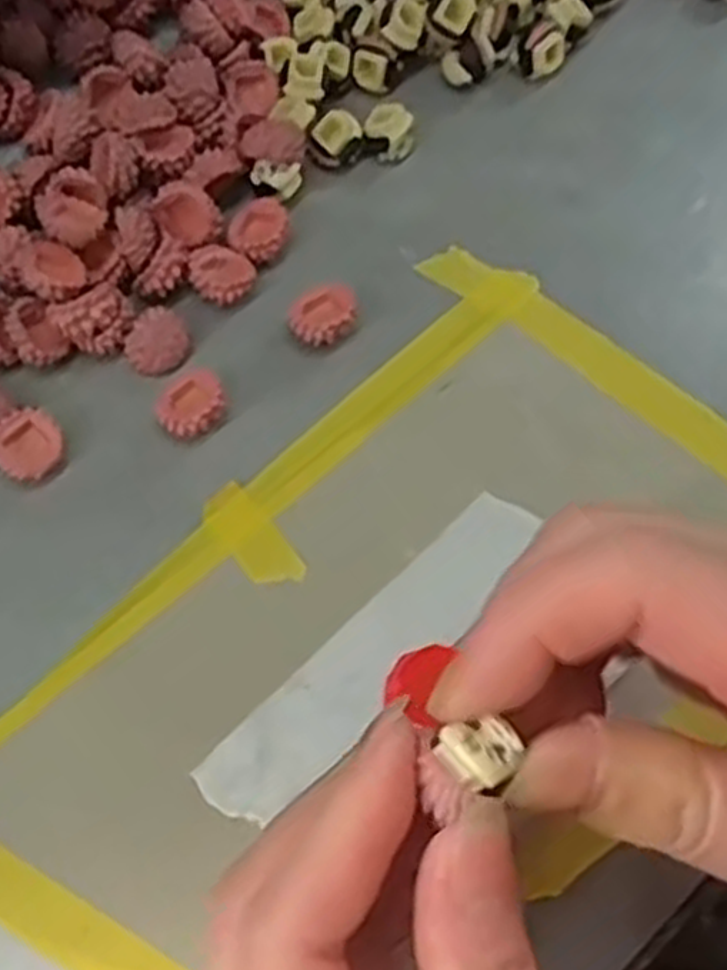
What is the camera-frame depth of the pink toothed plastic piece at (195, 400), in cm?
29.8
